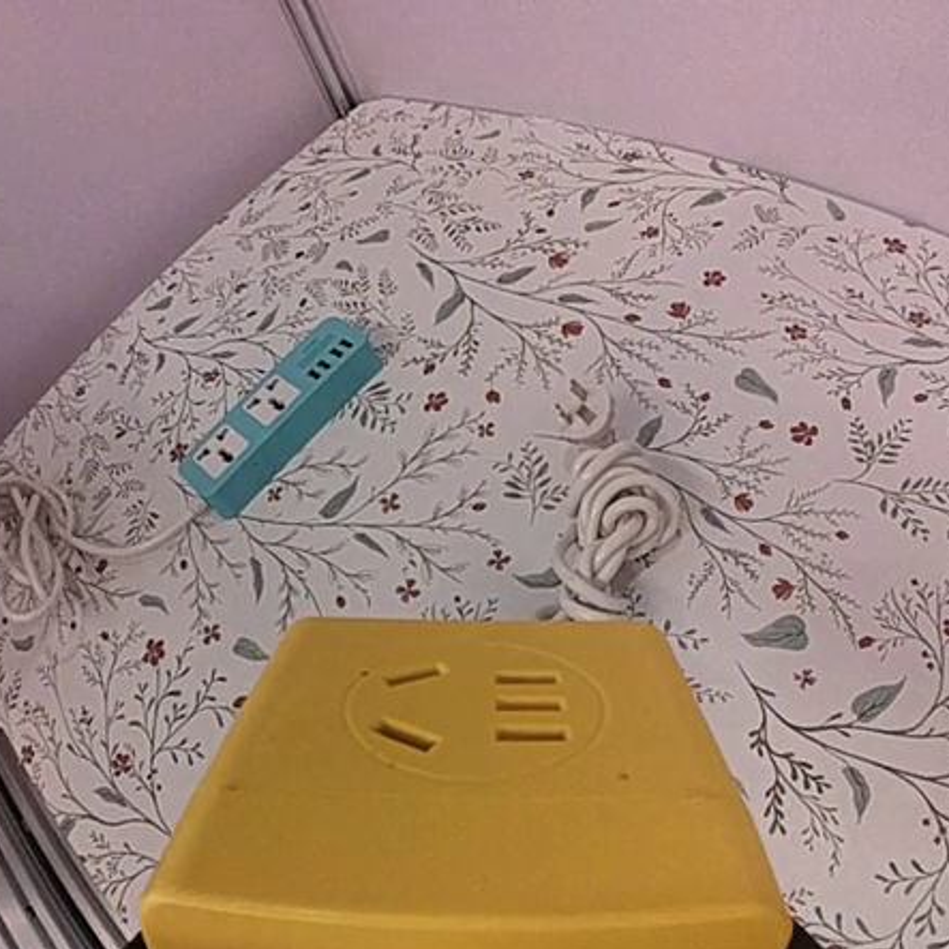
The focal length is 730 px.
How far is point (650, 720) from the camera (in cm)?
8.2
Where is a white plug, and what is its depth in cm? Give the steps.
Location: (585, 408)
Edges: (584, 386), (584, 446)
Span in pixels = 446 − 386 = 60 px
Actual span ≈ 3.4 cm
Distance = focal length × actual span ÷ span in pixels = 730 × 3.4 ÷ 60 = 41.4 cm
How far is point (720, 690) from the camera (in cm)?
33.7
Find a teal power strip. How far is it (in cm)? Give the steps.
Location: (262, 433)
Edges: (200, 495), (363, 332)
Span in pixels = √((363 − 200)² + (495 − 332)²) = 231 px
Actual span ≈ 15.8 cm
Distance = focal length × actual span ÷ span in pixels = 730 × 15.8 ÷ 231 = 49.9 cm
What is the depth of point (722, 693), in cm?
33.6
